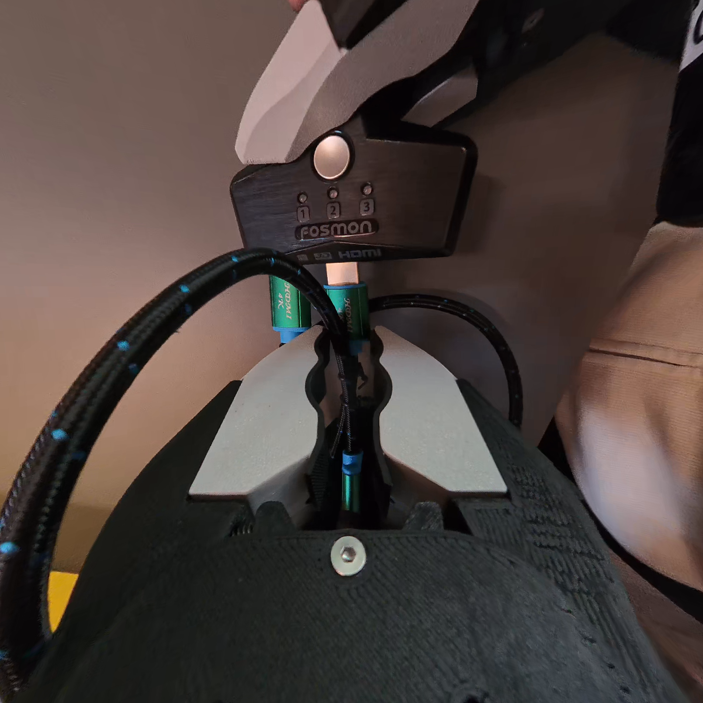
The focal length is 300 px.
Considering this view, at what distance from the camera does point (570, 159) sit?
0.166 meters

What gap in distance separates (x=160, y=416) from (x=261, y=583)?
0.498ft

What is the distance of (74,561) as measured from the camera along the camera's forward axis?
0.563 feet

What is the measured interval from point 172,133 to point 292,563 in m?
0.193

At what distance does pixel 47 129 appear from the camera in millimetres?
144

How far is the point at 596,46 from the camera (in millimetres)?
159

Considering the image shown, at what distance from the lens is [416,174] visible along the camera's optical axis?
10.4cm

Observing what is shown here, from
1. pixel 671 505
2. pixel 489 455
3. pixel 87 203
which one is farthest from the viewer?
pixel 671 505

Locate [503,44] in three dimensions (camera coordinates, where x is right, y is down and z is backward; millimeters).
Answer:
(52, -104, -101)

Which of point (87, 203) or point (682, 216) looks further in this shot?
point (87, 203)

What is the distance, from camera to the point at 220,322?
16.3 centimetres

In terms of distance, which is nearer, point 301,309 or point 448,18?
point 448,18

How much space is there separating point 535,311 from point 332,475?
0.150 metres

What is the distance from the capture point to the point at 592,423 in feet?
0.647

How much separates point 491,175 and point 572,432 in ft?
0.593

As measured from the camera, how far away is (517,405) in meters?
0.176

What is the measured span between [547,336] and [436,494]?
0.516ft

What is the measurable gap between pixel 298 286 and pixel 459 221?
6.3cm

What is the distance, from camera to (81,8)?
0.139 meters

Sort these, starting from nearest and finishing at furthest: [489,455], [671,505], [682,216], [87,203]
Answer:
[489,455]
[682,216]
[87,203]
[671,505]

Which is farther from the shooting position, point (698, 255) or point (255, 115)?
point (698, 255)

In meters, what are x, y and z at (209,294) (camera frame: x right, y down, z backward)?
(-0.031, -0.012, -0.065)

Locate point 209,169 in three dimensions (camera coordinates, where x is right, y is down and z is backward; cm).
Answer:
(-7.3, -9.3, -15.2)
